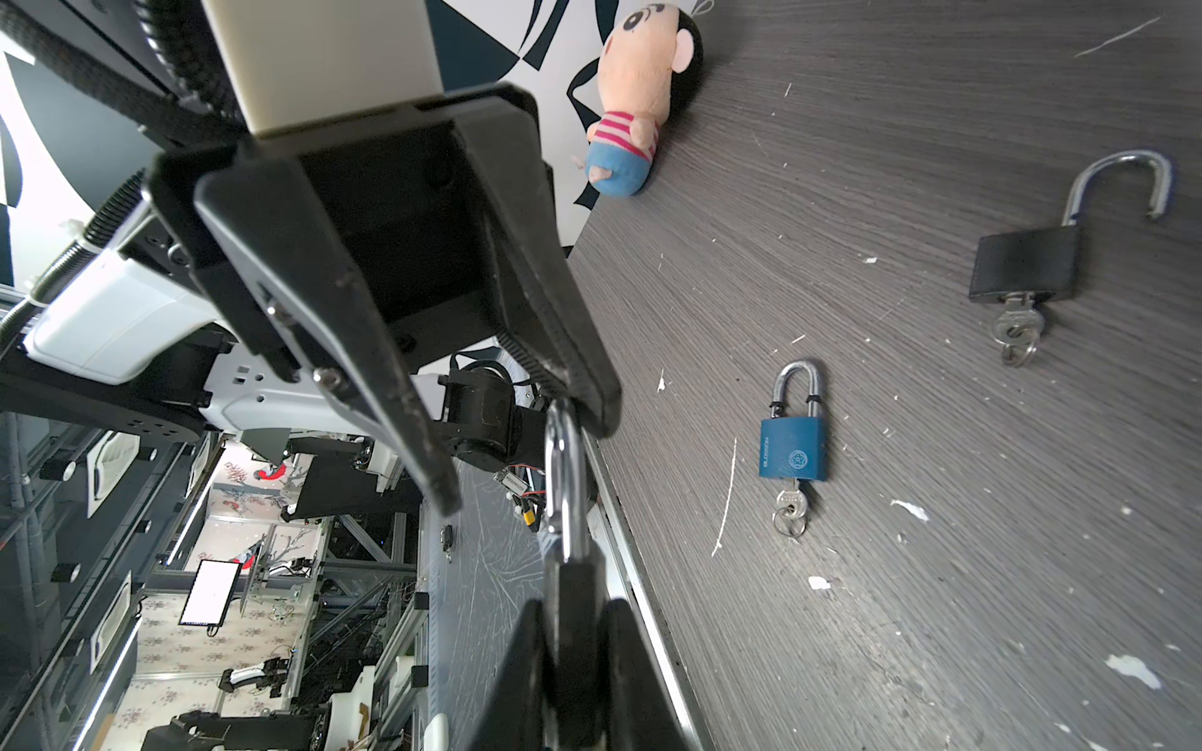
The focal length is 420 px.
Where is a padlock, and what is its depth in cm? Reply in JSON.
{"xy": [791, 439], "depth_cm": 25.1}
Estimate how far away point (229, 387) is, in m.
0.361
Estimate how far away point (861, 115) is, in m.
0.280
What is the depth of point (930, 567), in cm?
19.2
